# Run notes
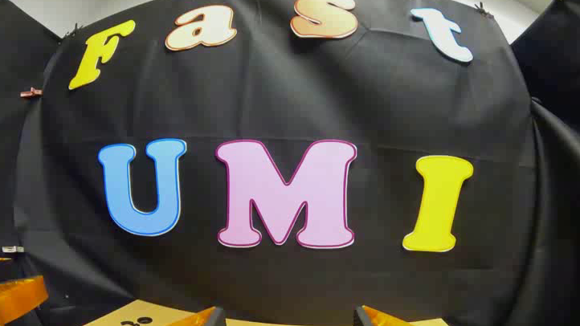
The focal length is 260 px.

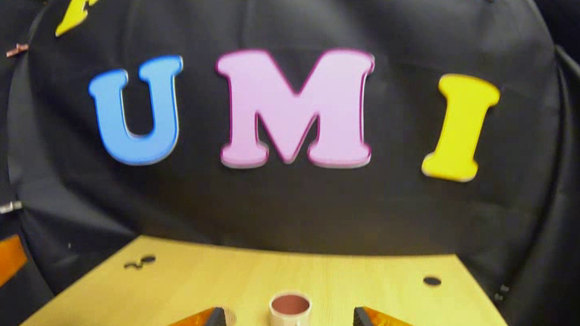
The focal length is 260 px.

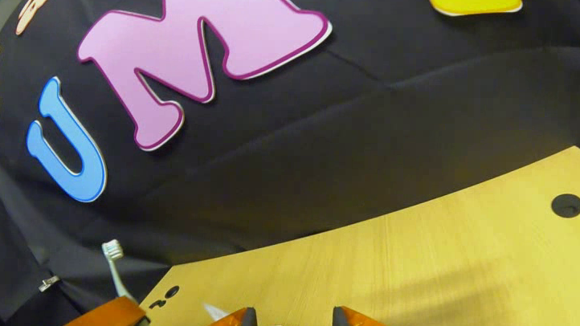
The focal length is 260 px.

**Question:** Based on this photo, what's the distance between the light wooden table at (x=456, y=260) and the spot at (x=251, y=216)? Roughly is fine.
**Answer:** ~35 centimeters

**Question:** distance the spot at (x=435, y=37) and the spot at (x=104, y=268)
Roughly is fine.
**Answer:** ~109 centimeters

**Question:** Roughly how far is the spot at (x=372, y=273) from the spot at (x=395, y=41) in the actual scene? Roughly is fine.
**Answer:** ~34 centimeters

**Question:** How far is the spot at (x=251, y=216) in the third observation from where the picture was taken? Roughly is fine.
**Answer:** ~46 centimeters

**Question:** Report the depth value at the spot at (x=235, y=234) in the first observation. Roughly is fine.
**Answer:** ~63 centimeters

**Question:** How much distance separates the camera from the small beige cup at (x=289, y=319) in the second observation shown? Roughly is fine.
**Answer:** ~34 centimeters

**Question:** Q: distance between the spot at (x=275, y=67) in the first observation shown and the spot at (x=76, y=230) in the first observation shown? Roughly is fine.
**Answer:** ~90 centimeters

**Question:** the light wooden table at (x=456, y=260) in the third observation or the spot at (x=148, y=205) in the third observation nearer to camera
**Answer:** the light wooden table at (x=456, y=260) in the third observation

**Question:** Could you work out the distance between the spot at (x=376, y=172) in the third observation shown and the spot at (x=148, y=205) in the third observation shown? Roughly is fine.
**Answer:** ~46 centimeters

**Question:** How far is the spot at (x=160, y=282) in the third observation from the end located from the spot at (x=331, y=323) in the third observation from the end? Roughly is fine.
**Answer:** ~57 centimeters

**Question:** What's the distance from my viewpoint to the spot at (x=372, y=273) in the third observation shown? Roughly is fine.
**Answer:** ~31 centimeters

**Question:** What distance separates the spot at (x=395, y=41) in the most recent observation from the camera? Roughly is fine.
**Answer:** ~26 centimeters

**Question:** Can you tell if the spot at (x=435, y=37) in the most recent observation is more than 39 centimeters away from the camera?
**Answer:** no

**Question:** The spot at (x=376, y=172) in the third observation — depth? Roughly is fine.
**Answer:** ~37 centimeters

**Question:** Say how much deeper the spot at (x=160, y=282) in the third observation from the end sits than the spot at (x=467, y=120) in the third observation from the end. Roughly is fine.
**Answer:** ~9 centimeters

